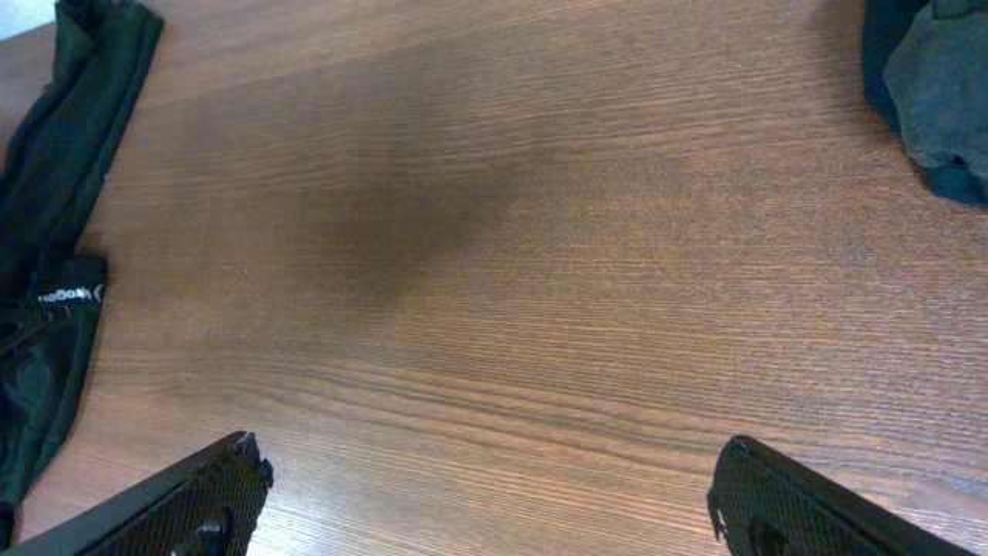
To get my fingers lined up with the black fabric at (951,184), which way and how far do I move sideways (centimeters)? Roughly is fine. 20 centimeters to the right
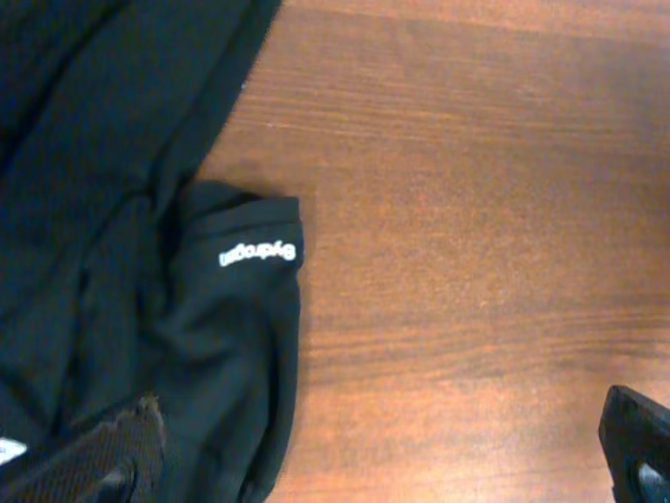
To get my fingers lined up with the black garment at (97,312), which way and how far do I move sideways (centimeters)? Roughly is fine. 16 centimeters to the left
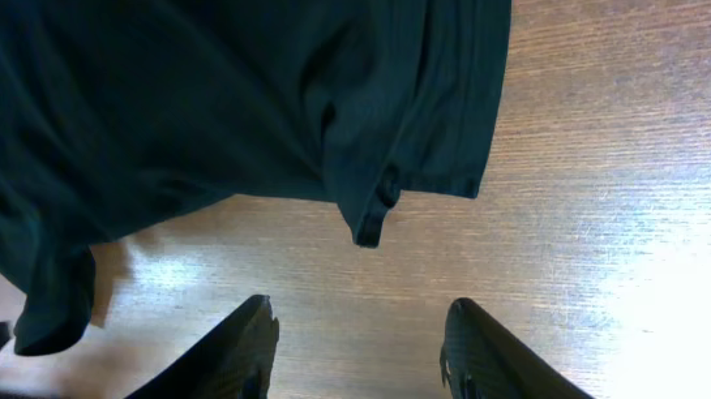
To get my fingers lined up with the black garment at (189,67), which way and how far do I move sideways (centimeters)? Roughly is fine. 12 centimeters to the left
